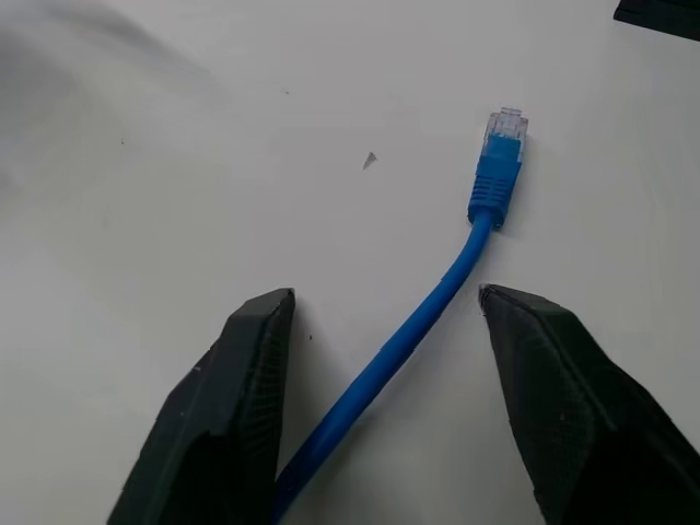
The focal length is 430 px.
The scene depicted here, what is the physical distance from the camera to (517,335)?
0.272ft

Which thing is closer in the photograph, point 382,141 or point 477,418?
point 477,418

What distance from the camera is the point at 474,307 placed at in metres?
0.107

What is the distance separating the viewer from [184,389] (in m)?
0.065

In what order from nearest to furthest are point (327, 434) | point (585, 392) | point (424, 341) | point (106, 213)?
point (585, 392)
point (327, 434)
point (424, 341)
point (106, 213)

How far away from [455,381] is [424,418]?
0.011 metres

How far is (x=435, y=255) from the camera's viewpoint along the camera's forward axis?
116 millimetres

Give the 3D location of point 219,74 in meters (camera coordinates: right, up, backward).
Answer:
(-0.047, 0.070, -0.160)

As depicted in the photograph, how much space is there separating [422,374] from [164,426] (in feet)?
0.187

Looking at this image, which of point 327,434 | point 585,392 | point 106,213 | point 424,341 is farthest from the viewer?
point 106,213

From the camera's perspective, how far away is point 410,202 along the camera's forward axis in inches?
4.95

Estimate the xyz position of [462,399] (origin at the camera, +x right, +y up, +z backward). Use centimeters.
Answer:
(2.5, -3.0, -9.4)

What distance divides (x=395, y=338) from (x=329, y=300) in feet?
0.079

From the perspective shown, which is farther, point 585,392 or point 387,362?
point 387,362

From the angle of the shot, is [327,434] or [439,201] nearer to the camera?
[327,434]

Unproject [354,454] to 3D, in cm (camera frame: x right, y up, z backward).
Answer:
(0.2, -4.0, -8.9)

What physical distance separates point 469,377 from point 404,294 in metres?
0.026

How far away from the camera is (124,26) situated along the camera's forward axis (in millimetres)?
181

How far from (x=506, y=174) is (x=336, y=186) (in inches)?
1.93

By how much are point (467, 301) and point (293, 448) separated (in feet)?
0.176

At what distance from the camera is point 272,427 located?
3.10 inches

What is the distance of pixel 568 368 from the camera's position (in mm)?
65

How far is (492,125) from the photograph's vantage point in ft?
0.446
